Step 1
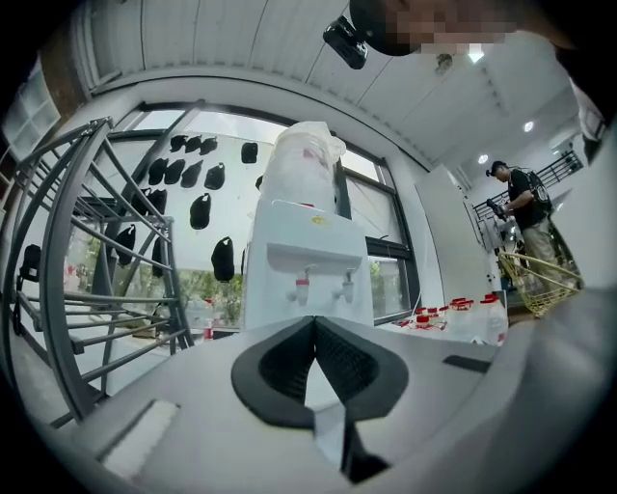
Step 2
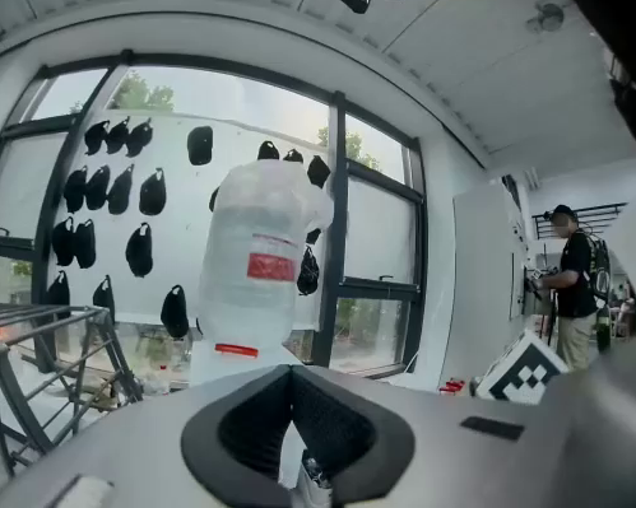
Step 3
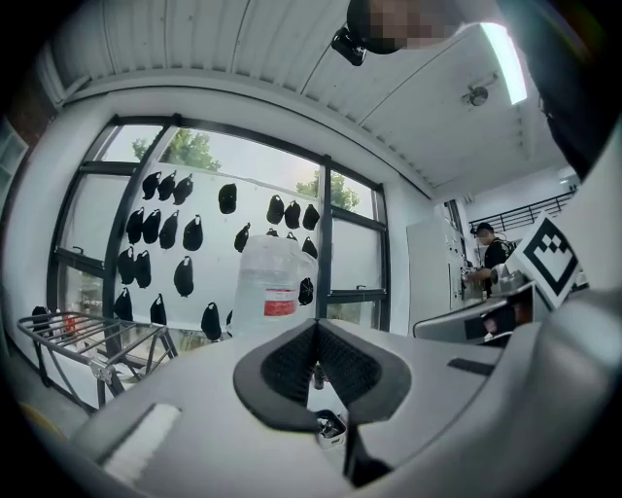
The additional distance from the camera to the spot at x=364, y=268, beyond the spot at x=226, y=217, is 19.5 in.
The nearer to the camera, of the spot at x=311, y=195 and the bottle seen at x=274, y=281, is the bottle seen at x=274, y=281.
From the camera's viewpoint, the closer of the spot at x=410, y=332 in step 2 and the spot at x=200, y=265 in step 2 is the spot at x=200, y=265 in step 2.
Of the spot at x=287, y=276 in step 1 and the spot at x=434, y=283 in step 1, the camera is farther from the spot at x=434, y=283 in step 1.
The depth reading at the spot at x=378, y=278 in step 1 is 49.8 in.
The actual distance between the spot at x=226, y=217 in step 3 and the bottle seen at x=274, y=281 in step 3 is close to 30.5 in.
